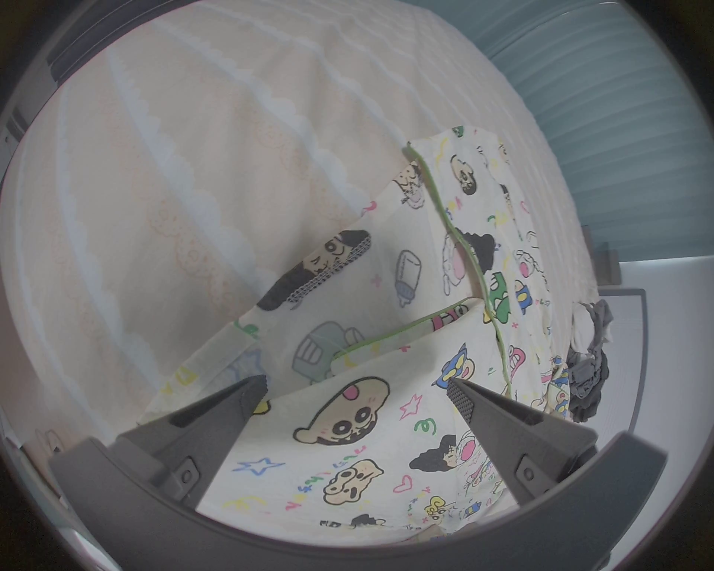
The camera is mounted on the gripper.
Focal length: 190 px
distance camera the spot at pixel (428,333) around 121mm
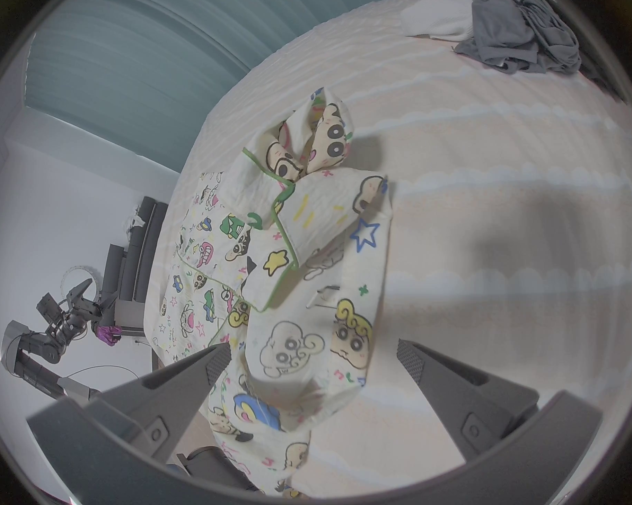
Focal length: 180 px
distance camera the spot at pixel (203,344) around 224mm
